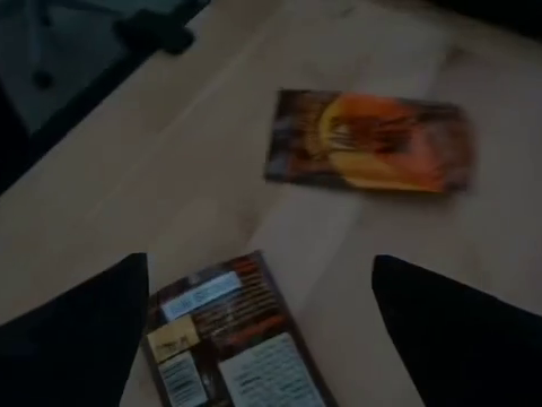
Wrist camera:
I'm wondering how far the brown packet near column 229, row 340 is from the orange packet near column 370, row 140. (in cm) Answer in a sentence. The vector from the orange packet near column 370, row 140 to the brown packet near column 229, row 340 has a length of 15.4cm.
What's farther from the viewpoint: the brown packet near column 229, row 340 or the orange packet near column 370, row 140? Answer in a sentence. Comparing the brown packet near column 229, row 340 with the orange packet near column 370, row 140, the object at greater depth is the orange packet.
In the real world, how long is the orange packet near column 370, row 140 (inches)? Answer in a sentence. The true length of the orange packet near column 370, row 140, not its pixel size, is 5.0in.
